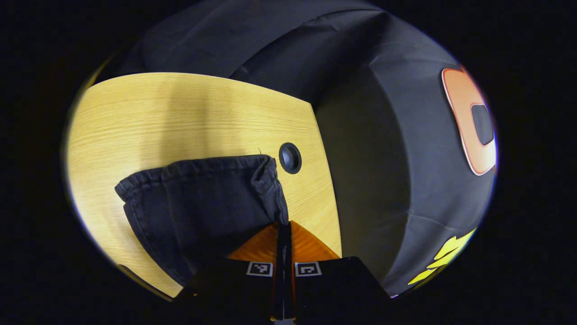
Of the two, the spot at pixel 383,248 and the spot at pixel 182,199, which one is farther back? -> The spot at pixel 383,248.
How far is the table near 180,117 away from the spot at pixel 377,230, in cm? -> 41.2 centimetres.
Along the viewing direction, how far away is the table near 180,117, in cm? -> 11.5 centimetres.
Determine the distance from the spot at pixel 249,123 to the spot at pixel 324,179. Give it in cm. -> 20.8 centimetres.
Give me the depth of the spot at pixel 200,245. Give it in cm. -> 9.5 centimetres.
